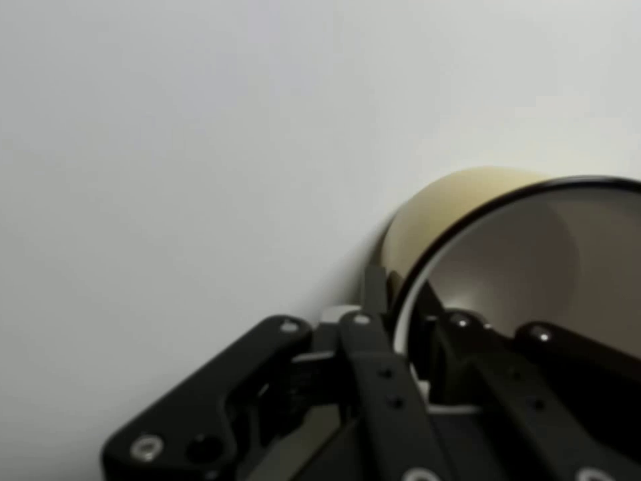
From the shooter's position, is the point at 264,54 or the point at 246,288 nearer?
the point at 264,54

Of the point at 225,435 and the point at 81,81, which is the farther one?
the point at 81,81

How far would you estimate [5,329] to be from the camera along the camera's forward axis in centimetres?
23.1

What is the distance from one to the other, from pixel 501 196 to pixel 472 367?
0.06 metres

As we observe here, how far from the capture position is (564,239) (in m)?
0.19

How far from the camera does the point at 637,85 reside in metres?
0.20

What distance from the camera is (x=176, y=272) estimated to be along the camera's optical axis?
0.727 feet

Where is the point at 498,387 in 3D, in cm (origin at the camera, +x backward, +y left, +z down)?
(-9.5, -3.4, 2.8)

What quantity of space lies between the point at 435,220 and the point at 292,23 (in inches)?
3.89

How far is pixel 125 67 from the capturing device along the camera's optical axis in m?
0.20

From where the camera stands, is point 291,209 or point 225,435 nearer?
point 225,435

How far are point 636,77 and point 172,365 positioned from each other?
0.768 feet

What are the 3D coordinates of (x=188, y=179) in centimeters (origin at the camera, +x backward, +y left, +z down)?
(-21.0, 5.7, -2.6)

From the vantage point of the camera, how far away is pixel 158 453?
0.270 ft

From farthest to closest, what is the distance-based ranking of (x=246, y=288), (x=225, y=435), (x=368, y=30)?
(x=246, y=288) → (x=368, y=30) → (x=225, y=435)

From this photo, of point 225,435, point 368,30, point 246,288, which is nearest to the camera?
point 225,435

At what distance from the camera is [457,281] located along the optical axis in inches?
8.51

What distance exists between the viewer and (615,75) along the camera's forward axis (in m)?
0.20

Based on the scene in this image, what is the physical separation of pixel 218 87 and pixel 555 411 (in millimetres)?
168

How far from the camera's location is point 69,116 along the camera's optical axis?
204 millimetres

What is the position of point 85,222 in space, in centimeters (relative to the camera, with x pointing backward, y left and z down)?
(-21.6, 10.5, -0.8)

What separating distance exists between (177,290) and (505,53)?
17.1 cm

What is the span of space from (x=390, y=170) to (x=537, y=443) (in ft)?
0.47
